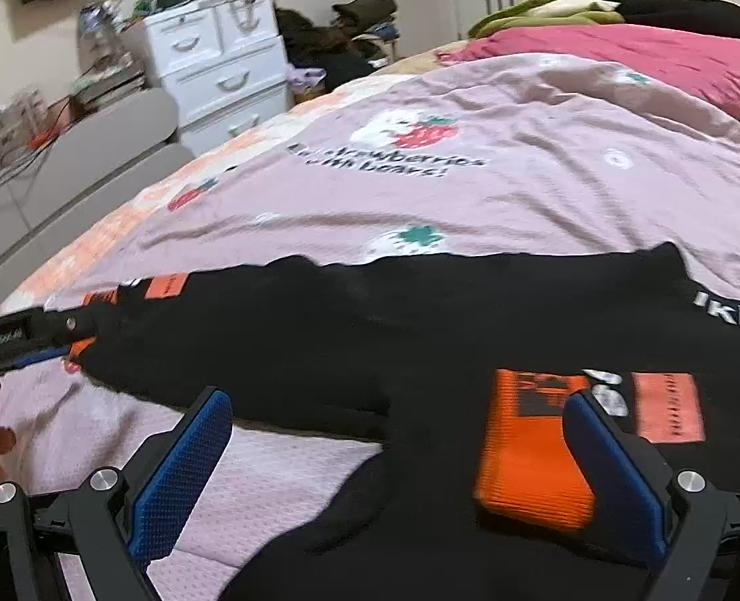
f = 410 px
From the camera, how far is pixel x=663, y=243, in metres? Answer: It's about 0.258 m away.
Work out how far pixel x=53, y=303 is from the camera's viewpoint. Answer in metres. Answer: Somewhere near 0.365 m.
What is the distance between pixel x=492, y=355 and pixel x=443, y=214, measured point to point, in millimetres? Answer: I get 174 mm.
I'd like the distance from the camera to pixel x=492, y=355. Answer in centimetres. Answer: The camera is 22.3 cm from pixel x=492, y=355.
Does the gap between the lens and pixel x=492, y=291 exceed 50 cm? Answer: No
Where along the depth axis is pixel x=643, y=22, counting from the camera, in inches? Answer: 25.0 in or so.
